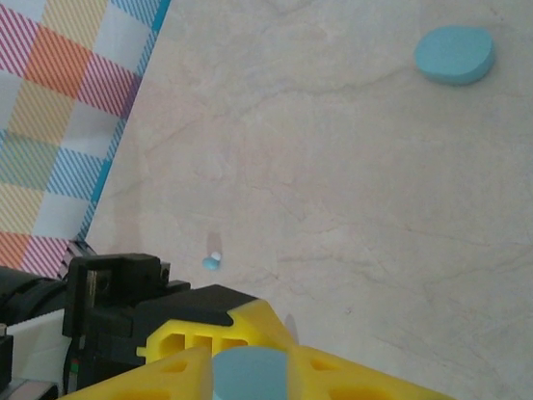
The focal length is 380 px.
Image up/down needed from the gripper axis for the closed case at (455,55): up
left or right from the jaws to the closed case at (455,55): right
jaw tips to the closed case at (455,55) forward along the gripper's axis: 266mm
